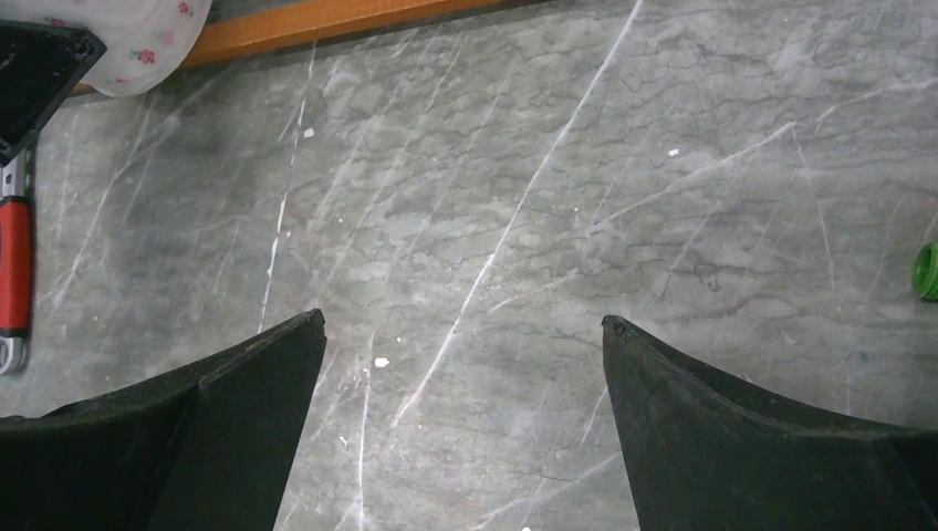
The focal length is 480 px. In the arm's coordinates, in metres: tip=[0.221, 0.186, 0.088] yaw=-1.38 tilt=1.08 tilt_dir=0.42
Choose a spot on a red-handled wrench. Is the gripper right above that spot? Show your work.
Red-handled wrench: at (14, 201)
Spot straight below the gripper: (532, 329)
Gap right in the picture ≈ -0.402 m
Gap up in the picture ≈ 0.098 m
Picture right, in the arm's axes = (cos(yaw), sin(yaw)) = (cos(-1.38), sin(-1.38)) = (0.190, -0.982)
Picture up, in the arm's axes = (-sin(yaw), cos(yaw)) = (0.982, 0.190)
Move = gap right × picture right + gap up × picture up = -0.402 × (0.190, -0.982) + 0.098 × (0.982, 0.190) = (0.020, 0.413) m
Target = tip + move = (0.221, 0.186) + (0.020, 0.413) = (0.241, 0.599) m
Distance to move = √(0.020² + 0.413²) = 0.413 m
Lined up (within 0.02 m)? 0.413 ≥ 0.02, so no
